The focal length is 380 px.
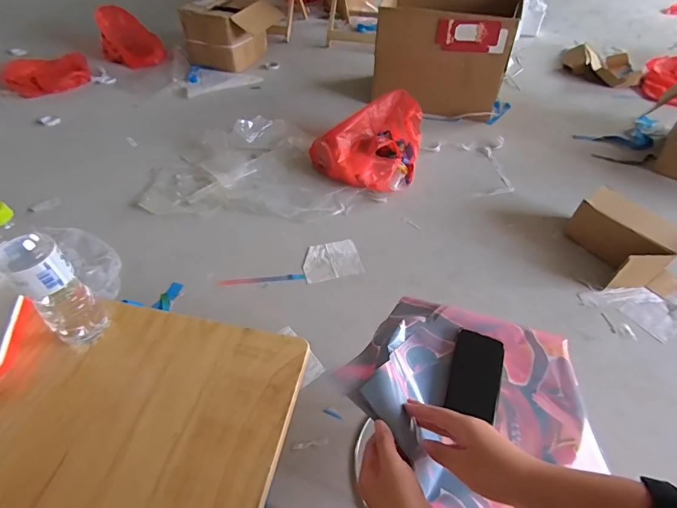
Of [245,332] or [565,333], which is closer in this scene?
[245,332]

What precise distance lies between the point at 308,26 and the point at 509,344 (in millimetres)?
2518

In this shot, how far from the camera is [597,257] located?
51.53 inches

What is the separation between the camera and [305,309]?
1181 mm

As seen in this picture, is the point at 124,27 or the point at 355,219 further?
the point at 124,27

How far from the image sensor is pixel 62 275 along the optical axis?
44.9cm

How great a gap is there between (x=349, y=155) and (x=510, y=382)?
1137 mm

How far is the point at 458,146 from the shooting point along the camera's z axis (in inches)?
67.87

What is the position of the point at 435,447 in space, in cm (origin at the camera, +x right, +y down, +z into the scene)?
(11.2, 22.2, 43.7)

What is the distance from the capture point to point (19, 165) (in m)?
1.63

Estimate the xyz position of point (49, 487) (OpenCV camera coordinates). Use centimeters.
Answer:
(-31.6, 25.5, 41.7)

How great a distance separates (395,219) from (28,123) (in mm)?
1811

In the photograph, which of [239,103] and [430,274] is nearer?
[430,274]

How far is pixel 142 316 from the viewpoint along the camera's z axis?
1.879ft

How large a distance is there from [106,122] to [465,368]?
75.49 inches

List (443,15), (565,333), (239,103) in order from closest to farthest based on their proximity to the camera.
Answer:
(565,333) < (443,15) < (239,103)

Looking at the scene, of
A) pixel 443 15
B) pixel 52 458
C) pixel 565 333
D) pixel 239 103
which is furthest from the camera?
pixel 239 103

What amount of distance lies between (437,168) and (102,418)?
1.44 meters

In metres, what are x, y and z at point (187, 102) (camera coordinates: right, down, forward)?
(-0.745, -0.748, 1.879)

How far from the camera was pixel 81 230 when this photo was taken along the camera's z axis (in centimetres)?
132.5

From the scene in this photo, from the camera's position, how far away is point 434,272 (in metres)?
1.28

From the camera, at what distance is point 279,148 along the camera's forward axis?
171.0 centimetres

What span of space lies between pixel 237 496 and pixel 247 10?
2122 millimetres
